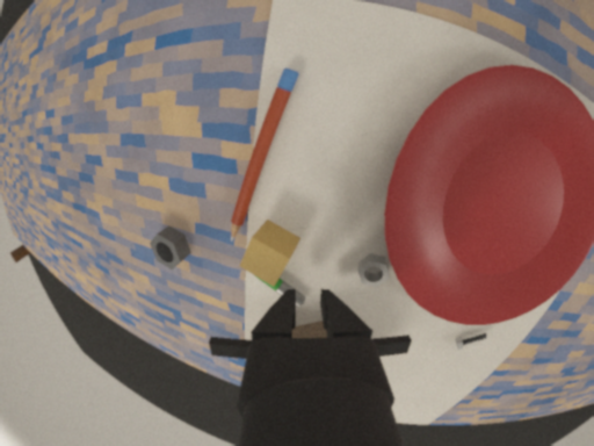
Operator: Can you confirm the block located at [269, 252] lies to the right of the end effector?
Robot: no
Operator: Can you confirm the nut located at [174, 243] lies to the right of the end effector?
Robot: no
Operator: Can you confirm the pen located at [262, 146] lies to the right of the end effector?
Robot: no
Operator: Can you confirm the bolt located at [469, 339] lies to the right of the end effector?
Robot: yes
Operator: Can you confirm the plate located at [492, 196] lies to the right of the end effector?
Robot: yes
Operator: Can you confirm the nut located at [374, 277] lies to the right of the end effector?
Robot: yes
